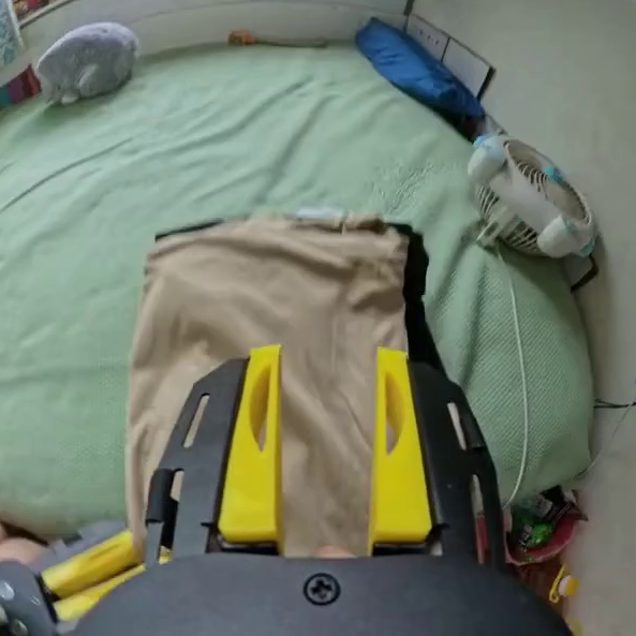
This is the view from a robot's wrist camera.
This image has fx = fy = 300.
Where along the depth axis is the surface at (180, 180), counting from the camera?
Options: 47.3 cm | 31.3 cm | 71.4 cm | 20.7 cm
47.3 cm

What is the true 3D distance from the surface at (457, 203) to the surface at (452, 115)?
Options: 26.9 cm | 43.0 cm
43.0 cm

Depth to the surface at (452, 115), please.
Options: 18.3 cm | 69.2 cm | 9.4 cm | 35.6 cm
69.2 cm

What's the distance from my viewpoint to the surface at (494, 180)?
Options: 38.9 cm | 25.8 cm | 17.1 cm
38.9 cm

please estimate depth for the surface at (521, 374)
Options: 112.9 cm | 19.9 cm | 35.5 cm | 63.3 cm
35.5 cm

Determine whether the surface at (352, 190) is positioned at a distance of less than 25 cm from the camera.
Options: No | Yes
No

